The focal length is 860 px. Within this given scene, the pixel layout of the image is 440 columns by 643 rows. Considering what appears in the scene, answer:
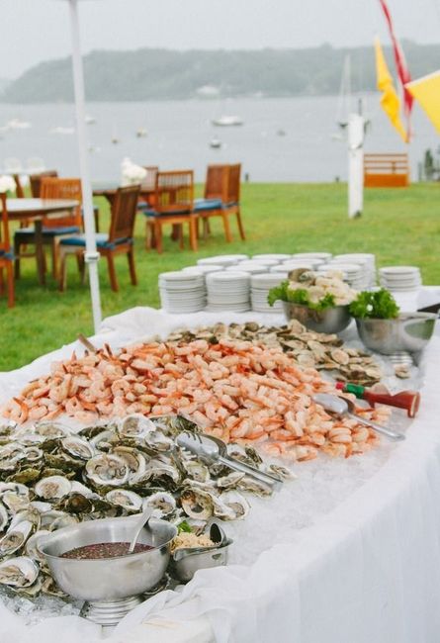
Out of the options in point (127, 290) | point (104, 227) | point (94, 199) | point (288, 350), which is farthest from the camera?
point (94, 199)

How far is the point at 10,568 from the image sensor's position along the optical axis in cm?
148

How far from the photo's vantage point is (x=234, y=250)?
32.3 feet

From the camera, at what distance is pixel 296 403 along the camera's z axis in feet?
7.40

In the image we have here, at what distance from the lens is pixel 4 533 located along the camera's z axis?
5.27 ft

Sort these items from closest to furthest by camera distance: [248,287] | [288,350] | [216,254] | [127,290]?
1. [288,350]
2. [248,287]
3. [127,290]
4. [216,254]

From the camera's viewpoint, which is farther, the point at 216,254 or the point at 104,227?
the point at 104,227

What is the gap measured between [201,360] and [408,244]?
8103 mm

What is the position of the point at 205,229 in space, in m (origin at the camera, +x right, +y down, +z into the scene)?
(-0.19, -1.15, 10.88)

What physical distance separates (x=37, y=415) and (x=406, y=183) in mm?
16469

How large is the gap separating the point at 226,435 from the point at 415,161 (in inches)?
1455

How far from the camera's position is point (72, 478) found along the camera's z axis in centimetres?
177

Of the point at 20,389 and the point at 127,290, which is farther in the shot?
the point at 127,290

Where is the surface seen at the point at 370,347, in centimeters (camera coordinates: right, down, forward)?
(52, 9, 299)

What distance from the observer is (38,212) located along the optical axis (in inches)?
293

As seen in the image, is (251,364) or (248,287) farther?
(248,287)

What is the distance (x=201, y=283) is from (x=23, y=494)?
2.08 m

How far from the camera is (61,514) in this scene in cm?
162

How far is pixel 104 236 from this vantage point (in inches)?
304

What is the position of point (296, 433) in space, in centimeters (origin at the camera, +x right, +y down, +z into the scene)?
(19, 27, 211)

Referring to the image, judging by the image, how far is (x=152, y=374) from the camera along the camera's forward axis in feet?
7.99

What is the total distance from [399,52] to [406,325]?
5.33 m

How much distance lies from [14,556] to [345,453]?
2.87ft
